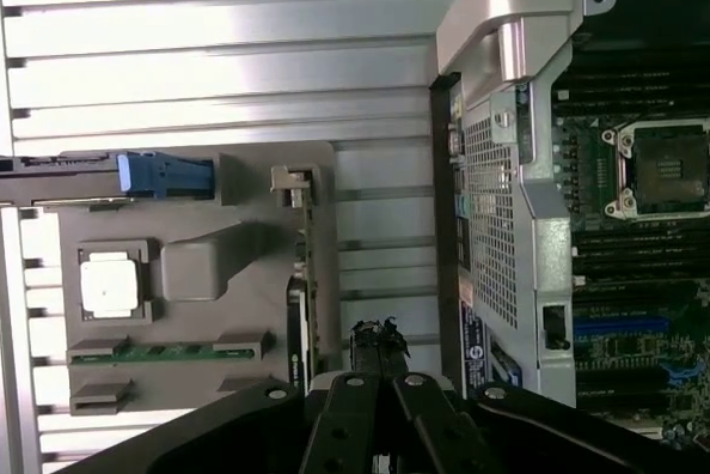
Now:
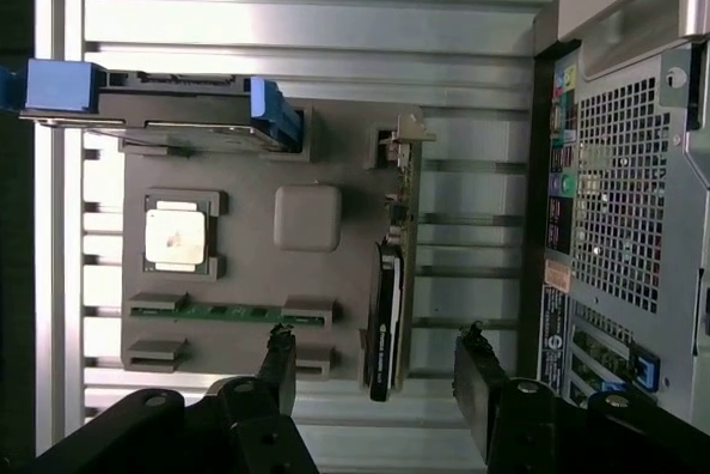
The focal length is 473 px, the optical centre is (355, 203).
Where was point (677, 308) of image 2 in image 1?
[526, 325]
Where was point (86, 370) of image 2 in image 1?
[40, 418]
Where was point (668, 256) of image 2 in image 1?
[519, 277]
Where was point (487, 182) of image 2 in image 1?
[405, 206]
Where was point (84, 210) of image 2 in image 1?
[25, 266]
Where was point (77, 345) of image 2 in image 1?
[29, 394]
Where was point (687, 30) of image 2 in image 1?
[507, 75]
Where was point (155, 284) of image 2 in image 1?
[96, 331]
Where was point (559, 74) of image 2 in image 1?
[452, 102]
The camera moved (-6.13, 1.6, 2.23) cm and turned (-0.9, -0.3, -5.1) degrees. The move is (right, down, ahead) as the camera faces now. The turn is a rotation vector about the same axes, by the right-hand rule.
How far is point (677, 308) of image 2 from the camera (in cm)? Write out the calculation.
Match in image 1: (526, 325)
Lens distortion: small
Without the rotation = (526, 325) rotated by (0.9, 0.3, 5.1) degrees = (517, 332)
Parallax in x = 517 - 677 = -160 px
Pixels from centre = 517 - 355 = 162 px
Depth = (focal length · move right - pixels from centre · move ahead) / parallax = (473 · (-6.13) - 162 · 2.23) / (-160) = (-2899.49 - 361.26) / (-160) = -3260.75 / (-160) = 20.4 cm
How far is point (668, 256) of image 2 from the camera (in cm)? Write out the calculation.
Match in image 1: (519, 277)
Lens distortion: small
Without the rotation = (519, 277) rotated by (0.9, 0.3, 5.1) degrees = (514, 284)
Parallax in x = 514 - 668 = -154 px
Pixels from centre = 514 - 355 = 159 px
Depth = (focal length · move right - pixels from centre · move ahead) / parallax = (473 · (-6.13) - 159 · 2.23) / (-154) = (-2899.49 - 354.57) / (-154) = -3254.06 / (-154) = 21.1 cm
